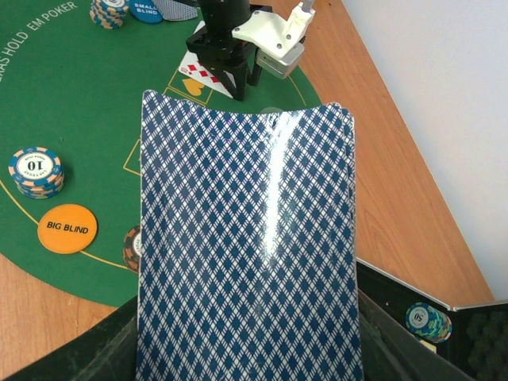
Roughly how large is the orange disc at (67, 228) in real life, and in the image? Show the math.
Real span ≈ 4.8 cm
Edge pixels: (67, 204), (67, 253)
Span in pixels = 253 − 204 = 49 px
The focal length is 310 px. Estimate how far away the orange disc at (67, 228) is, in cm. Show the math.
Distance = focal length × real span / span in pixels = 310 × 4.8 / 49 = 30.4 cm
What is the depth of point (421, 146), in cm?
59.7
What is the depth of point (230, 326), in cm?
7.1
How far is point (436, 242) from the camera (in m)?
0.501
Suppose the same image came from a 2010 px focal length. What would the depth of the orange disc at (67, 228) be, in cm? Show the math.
Distance = focal length × real span / span in pixels = 2010 × 4.8 / 49 = 196.9 cm
